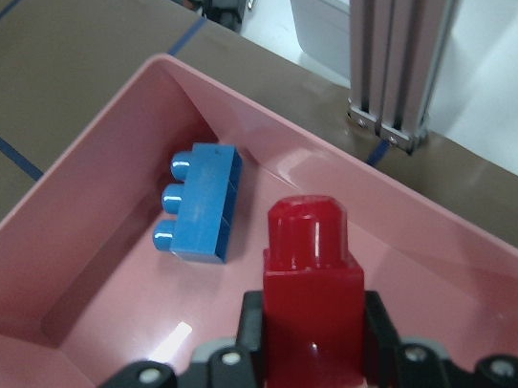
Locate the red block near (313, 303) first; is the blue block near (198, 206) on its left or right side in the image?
Left

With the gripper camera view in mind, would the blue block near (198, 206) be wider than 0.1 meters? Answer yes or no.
No

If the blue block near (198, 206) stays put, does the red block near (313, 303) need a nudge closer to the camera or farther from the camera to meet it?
Farther

